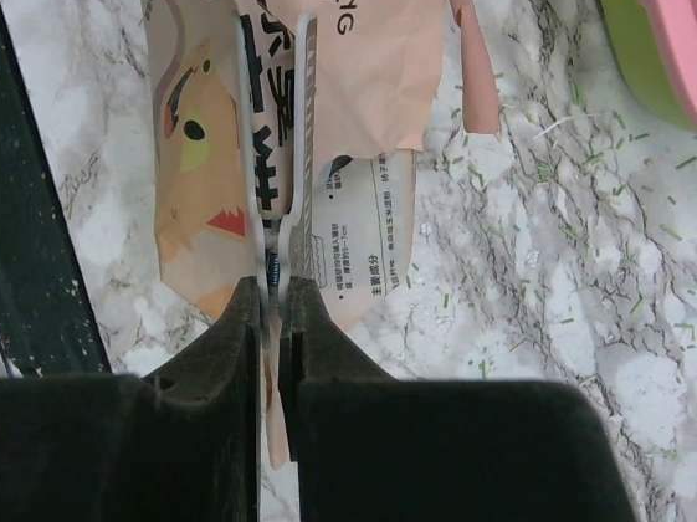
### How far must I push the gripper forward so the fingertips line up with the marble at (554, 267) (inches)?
3.4 in more.

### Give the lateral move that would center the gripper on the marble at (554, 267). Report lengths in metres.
0.164 m right, roughly.

